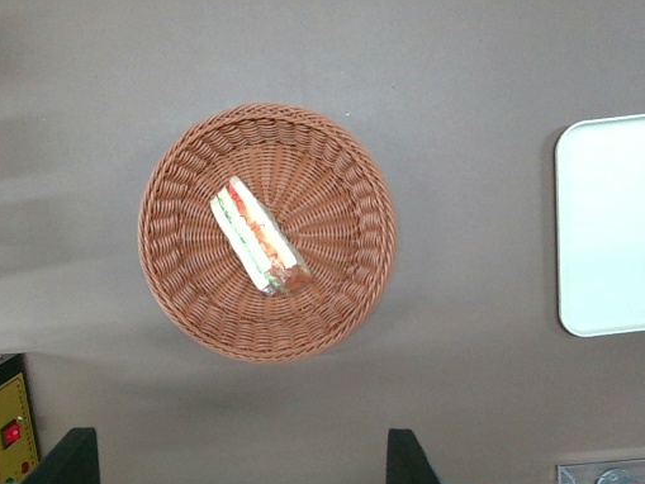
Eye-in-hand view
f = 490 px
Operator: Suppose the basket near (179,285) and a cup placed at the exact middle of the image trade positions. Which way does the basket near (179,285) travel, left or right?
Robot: Right
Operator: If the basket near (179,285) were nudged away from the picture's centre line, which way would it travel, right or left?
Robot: Left
